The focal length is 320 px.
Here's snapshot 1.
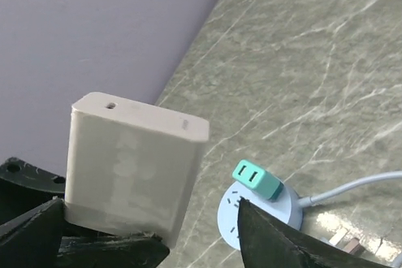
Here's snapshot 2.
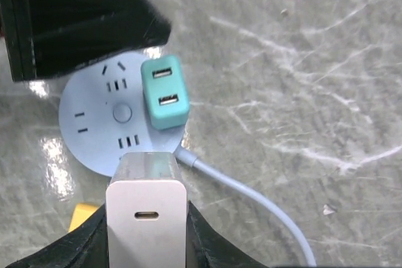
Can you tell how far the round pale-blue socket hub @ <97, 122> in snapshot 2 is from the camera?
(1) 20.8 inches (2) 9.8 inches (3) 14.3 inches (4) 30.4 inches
(2) 9.8 inches
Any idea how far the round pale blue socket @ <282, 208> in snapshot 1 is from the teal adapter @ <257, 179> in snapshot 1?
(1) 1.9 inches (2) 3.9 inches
(1) 1.9 inches
